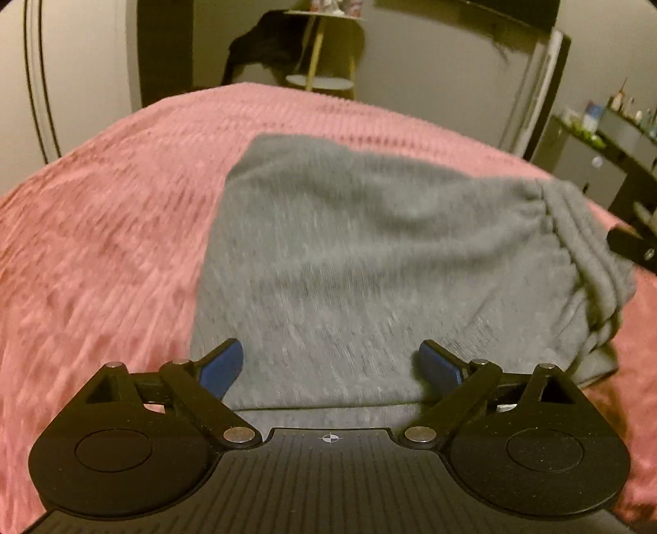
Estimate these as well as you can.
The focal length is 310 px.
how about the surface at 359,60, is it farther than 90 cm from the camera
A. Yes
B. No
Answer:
A. Yes
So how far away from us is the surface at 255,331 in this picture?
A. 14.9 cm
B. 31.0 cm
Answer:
A. 14.9 cm
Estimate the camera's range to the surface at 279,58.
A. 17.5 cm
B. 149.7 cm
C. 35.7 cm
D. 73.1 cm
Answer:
B. 149.7 cm
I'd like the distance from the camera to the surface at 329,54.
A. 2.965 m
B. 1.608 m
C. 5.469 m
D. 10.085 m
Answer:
B. 1.608 m
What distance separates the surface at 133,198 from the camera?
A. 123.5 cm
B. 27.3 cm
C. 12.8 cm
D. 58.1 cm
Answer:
B. 27.3 cm
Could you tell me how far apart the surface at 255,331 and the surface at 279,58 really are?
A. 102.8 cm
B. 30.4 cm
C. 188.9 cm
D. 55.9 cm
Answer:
C. 188.9 cm
